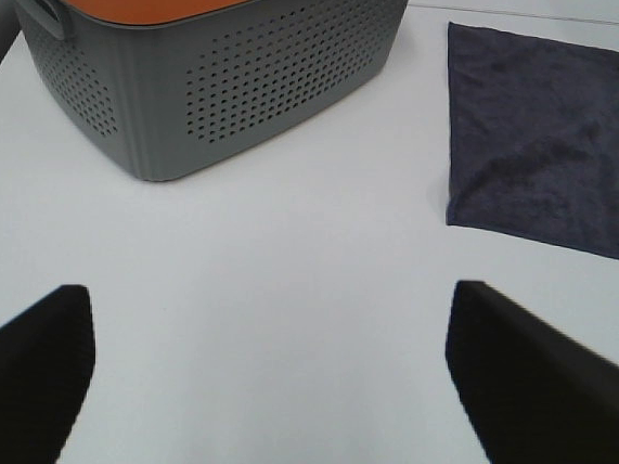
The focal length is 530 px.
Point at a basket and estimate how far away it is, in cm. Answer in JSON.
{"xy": [179, 71], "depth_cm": 37.5}
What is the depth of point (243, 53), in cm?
40.3
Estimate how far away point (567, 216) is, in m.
0.482
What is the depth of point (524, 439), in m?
0.091
